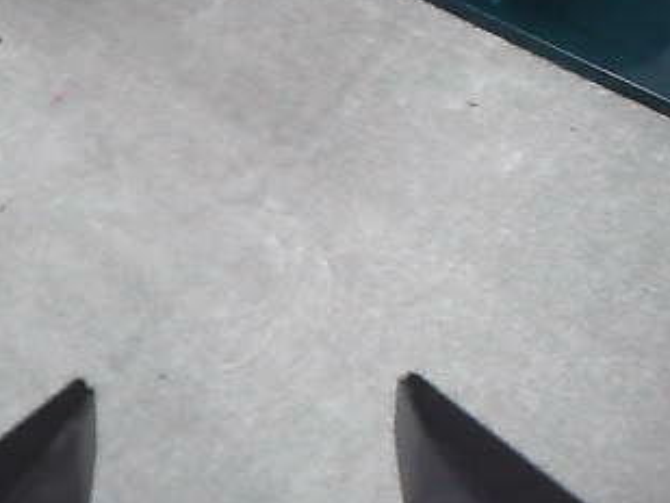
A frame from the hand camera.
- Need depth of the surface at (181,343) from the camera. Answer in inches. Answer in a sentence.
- It's 13.2 inches away.
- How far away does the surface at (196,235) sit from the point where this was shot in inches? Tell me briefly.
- Looks like 13.7 inches.
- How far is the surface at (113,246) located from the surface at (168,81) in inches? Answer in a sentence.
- I get 2.7 inches.
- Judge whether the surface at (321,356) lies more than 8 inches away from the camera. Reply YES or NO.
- YES
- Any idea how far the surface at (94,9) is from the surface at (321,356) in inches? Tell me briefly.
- Roughly 6.9 inches.
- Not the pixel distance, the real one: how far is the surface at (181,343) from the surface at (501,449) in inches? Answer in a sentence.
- My estimate is 9.5 inches.
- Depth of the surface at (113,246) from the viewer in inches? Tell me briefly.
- 13.9 inches.
